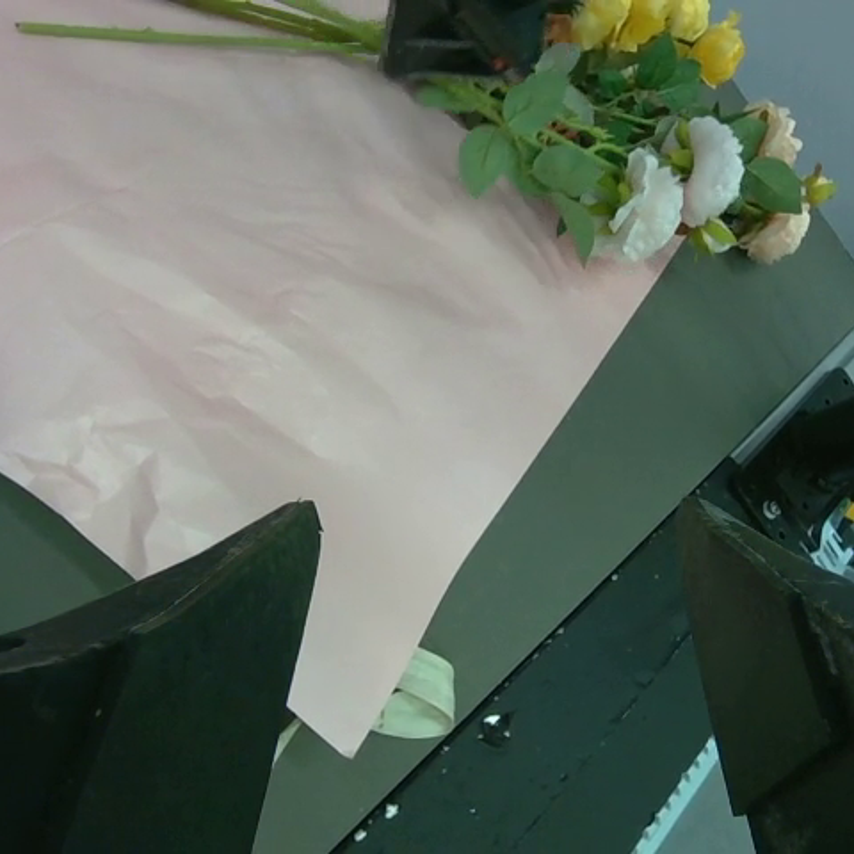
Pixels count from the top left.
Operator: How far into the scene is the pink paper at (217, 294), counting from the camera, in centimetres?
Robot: Seen from the camera, the pink paper lies at a depth of 36.3 cm.
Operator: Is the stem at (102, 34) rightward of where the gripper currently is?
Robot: Nope.
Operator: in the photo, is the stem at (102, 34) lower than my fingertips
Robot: Nope.
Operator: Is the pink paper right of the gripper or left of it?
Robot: Relative to the gripper, the pink paper is on the left.
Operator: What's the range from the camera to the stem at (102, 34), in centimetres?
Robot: Measured from the camera, the stem at (102, 34) is 37.6 cm away.
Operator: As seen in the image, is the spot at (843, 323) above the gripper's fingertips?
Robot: Yep.
